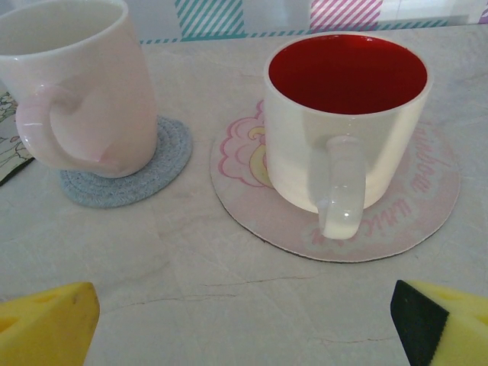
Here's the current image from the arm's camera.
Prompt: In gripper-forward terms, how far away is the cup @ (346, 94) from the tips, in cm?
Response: 14.1

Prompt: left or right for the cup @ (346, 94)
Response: right

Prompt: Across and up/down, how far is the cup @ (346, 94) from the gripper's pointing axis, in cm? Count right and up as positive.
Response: [7.0, 3.7]

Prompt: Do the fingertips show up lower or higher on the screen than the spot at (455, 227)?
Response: lower

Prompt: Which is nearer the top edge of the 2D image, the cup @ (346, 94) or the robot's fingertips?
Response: the cup @ (346, 94)

